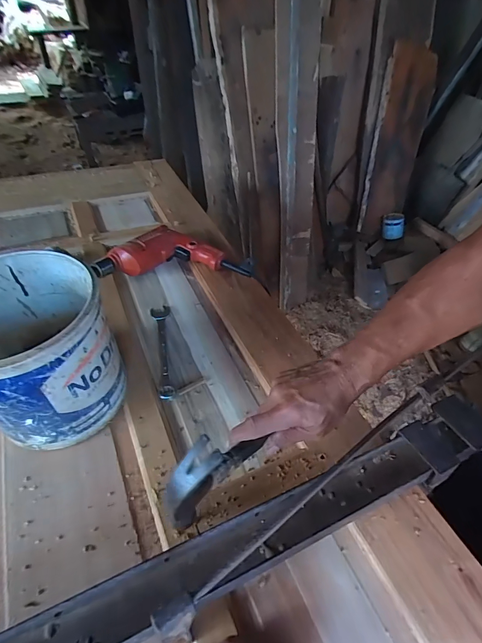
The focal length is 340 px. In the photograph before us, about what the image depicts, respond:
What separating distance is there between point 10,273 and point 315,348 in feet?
3.985

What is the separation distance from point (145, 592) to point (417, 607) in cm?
27.8

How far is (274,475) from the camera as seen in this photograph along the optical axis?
43.4 cm

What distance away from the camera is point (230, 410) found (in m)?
0.503

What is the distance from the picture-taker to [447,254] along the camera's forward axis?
1.206 ft

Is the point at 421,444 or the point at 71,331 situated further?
the point at 421,444

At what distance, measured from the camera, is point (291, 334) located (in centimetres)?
61.0

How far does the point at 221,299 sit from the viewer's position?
0.653m

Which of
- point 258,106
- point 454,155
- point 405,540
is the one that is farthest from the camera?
point 454,155

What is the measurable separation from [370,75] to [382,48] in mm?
107

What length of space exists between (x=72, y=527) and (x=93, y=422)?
0.385 feet

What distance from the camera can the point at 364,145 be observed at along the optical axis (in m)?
1.766

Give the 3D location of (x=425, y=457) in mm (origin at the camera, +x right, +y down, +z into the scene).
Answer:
(221, 163, 409)

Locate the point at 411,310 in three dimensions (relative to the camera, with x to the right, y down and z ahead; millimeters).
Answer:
(183, -11, 367)

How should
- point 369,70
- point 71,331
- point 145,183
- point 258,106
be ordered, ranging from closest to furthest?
1. point 71,331
2. point 145,183
3. point 258,106
4. point 369,70

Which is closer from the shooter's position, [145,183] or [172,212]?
[172,212]

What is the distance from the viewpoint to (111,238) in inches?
31.25

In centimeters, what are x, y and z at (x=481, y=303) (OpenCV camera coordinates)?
(25.0, -1.9, 35.5)

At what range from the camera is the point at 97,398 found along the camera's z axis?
43.1 centimetres

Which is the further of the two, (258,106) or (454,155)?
(454,155)

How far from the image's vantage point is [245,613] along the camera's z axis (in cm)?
34.9

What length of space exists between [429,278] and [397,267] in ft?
5.011

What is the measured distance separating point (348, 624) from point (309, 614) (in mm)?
40
